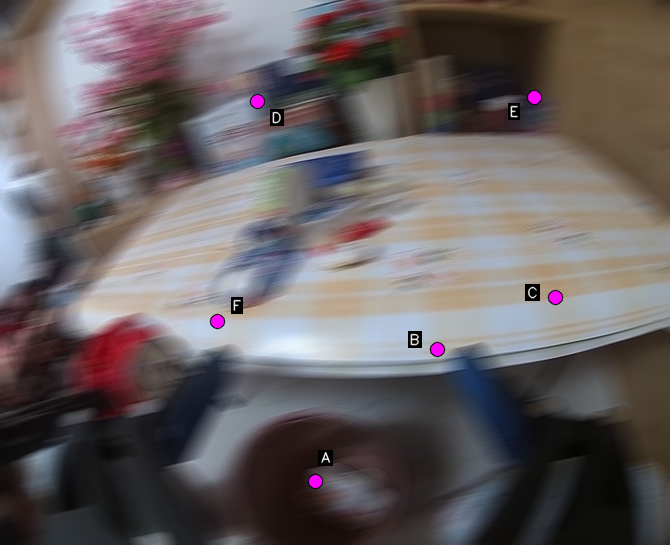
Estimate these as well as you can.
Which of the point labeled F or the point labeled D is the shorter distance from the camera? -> The point labeled F.
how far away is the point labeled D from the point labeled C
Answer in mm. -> 861 millimetres.
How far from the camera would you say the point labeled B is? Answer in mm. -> 211 millimetres.
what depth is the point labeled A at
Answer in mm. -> 489 millimetres.
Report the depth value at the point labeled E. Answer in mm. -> 557 millimetres.
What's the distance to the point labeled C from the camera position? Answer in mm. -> 197 millimetres.
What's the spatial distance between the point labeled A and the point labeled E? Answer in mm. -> 1184 millimetres.
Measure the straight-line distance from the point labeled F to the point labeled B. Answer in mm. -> 224 millimetres.
